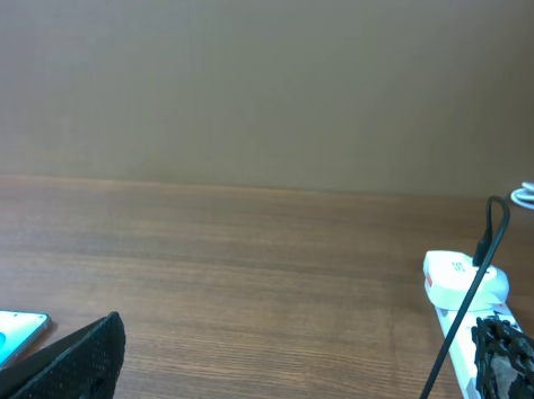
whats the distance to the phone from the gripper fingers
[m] 0.360 m
